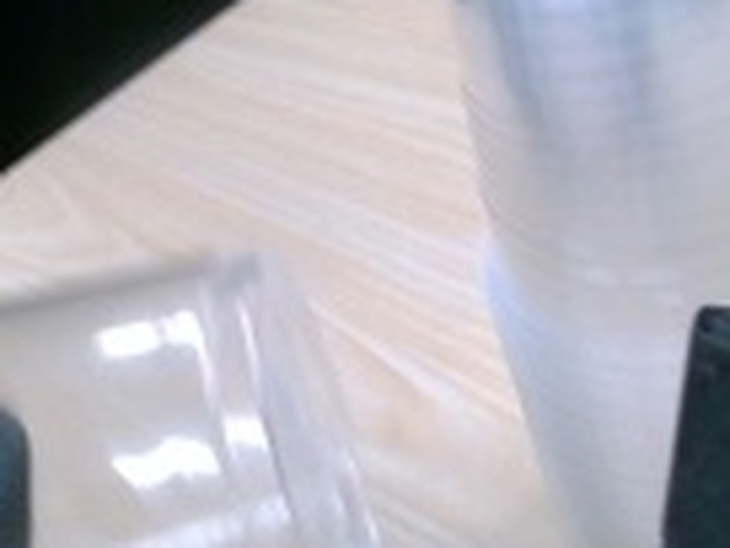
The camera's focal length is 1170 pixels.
- the spot at pixel x=523, y=18 camera distance: 0.184m
- depth at the spot at pixel x=517, y=196: 0.208m
- closest between the spot at pixel x=582, y=448 and the spot at pixel x=40, y=217: The spot at pixel x=582, y=448
- estimated depth of the spot at pixel x=555, y=244: 0.206m
- depth of the spot at pixel x=346, y=448: 0.338m
- the spot at pixel x=415, y=126 camera distance: 0.464m
- Distance (the spot at pixel x=517, y=196, the spot at pixel x=415, y=126): 0.259m
